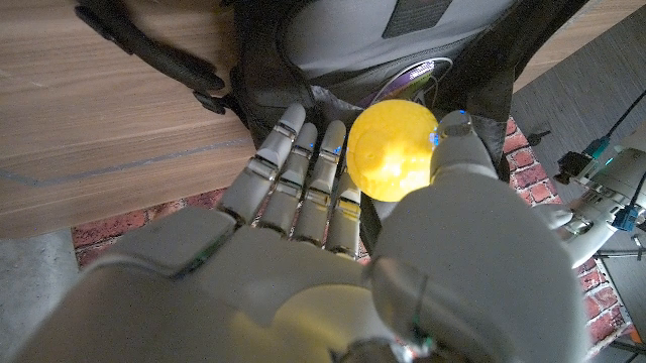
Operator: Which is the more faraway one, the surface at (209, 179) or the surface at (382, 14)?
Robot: the surface at (209, 179)
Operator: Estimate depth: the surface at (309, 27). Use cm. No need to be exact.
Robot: Approximately 18 centimetres.
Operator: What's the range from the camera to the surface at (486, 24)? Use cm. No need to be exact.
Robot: Close to 27 centimetres.
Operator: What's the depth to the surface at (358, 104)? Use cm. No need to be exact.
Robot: Estimated at 33 centimetres.
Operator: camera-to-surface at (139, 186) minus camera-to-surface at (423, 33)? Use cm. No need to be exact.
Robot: Looks like 25 centimetres.
